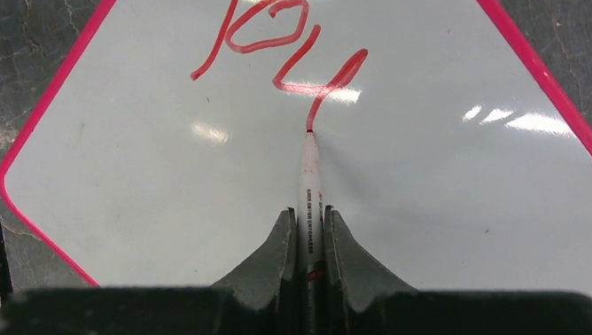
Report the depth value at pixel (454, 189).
6.8 inches
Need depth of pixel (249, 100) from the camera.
7.4 inches
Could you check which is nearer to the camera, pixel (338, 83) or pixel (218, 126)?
pixel (338, 83)
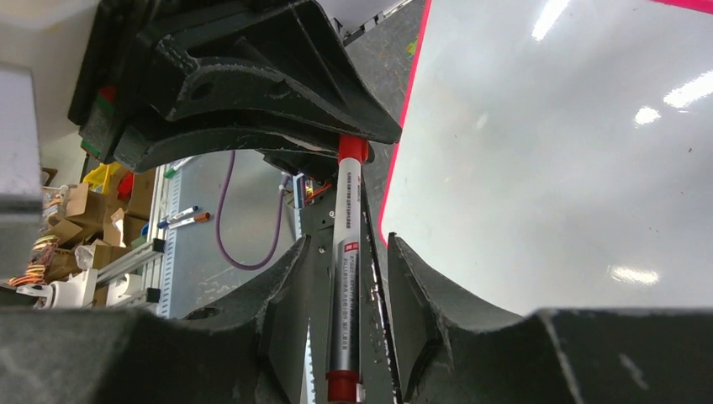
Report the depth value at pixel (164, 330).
1.5 inches
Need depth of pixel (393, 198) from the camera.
15.6 inches
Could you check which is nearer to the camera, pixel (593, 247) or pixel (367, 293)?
pixel (593, 247)
